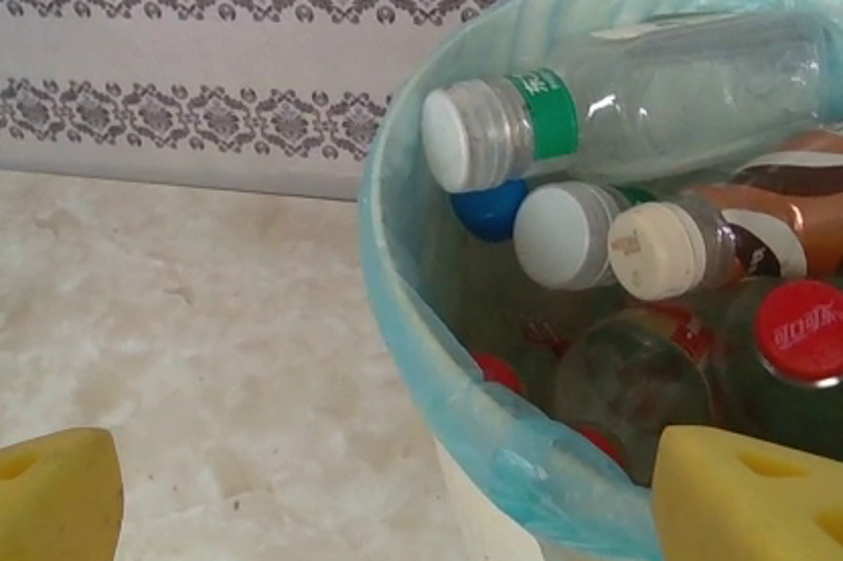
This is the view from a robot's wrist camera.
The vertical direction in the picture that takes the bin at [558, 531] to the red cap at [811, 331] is up.
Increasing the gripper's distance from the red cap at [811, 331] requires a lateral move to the left.
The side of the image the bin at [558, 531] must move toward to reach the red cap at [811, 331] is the right.
